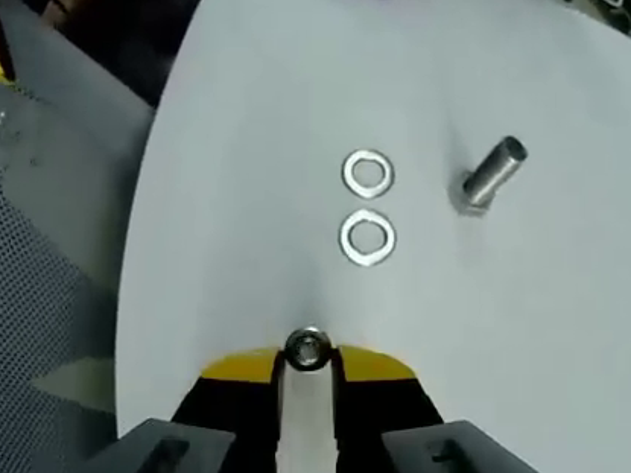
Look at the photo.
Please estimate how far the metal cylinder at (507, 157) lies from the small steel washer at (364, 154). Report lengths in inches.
4.0

